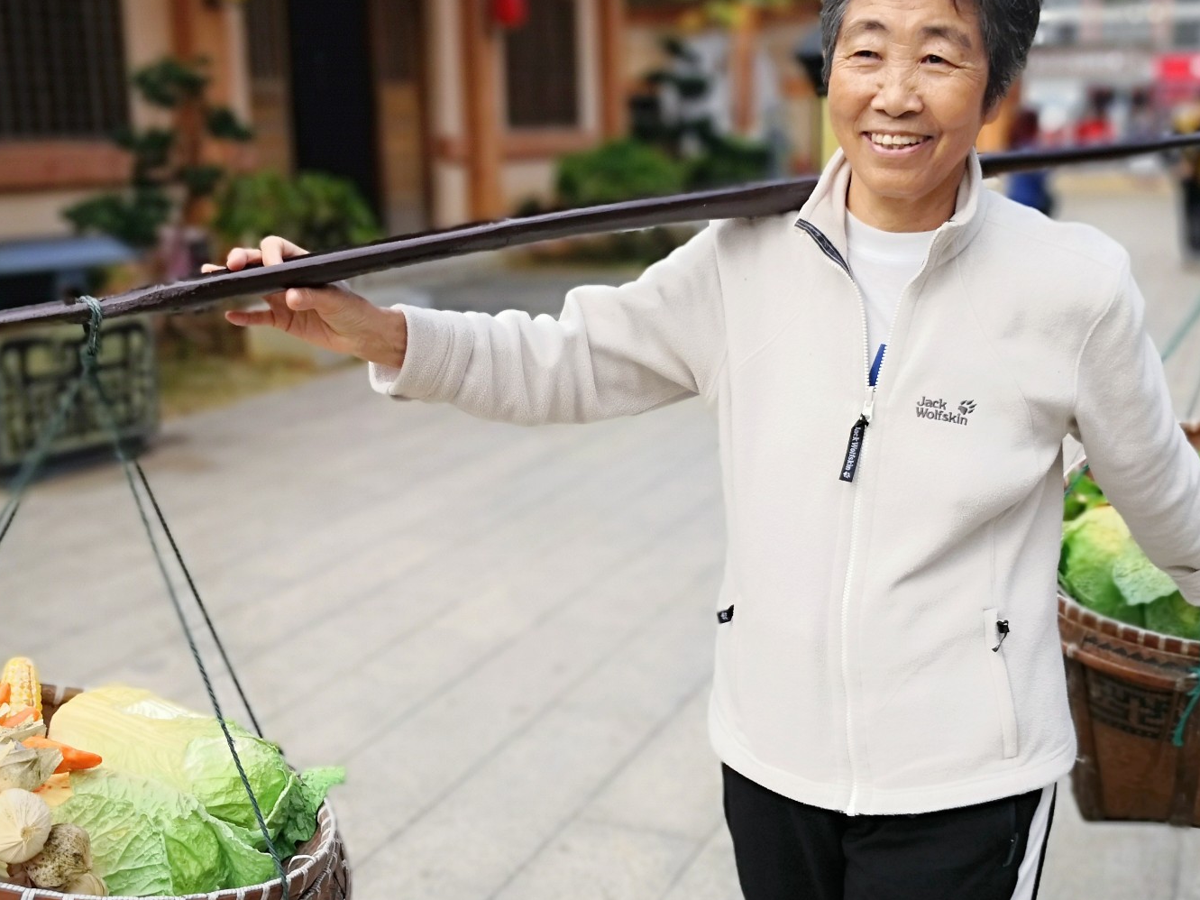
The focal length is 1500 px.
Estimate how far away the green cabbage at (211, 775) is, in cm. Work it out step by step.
Edge pixels: (68, 700), (314, 822)
Physical size ≈ 35.1 cm
Size in the image = √((314 − 68)² + (822 − 700)²) = 275 px
Distance = focal length × physical size / size in the image = 1500 × 35.1 / 275 = 191.5 cm
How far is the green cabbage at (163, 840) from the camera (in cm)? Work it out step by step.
Edge pixels: (52, 807), (261, 882)
Physical size ≈ 25.9 cm
Size in the image = √((261 − 52)² + (882 − 807)²) = 222 px
Distance = focal length × physical size / size in the image = 1500 × 25.9 / 222 = 175.0 cm
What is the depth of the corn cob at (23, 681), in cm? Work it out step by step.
Edge pixels: (23, 655), (38, 714)
Physical size ≈ 7.9 cm
Size in the image = √((38 − 23)² + (714 − 655)²) = 61 px
Distance = focal length × physical size / size in the image = 1500 × 7.9 / 61 = 194.3 cm
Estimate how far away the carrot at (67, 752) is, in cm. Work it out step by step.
Edge pixels: (22, 740), (98, 766)
Physical size ≈ 9.7 cm
Size in the image = √((98 − 22)² + (766 − 740)²) = 80 px
Distance = focal length × physical size / size in the image = 1500 × 9.7 / 80 = 181.9 cm
